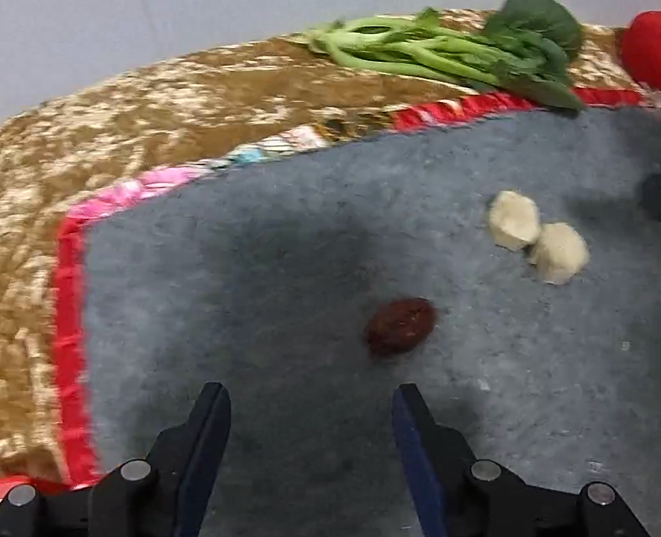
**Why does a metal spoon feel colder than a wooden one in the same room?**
Metal conducts heat away from your hand faster than wood does, so it feels colder even at the same temperature.

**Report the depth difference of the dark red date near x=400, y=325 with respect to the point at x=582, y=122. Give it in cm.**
-6.4cm

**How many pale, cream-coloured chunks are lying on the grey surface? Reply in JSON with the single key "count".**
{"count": 2}

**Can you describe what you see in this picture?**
Two dark gripper fingers reach over a grey mat with a colourful trim, where a wrinkled dark red item and some pale chunks lie, with leafy greens and part of a red object on a shiny golden-brown cloth behind.

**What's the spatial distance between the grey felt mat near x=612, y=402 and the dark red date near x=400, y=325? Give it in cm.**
10.7cm

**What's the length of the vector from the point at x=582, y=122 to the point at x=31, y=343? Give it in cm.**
32.0cm

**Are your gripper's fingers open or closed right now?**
Your question is about my gripper, and its fingers are open with a wide gap between them.

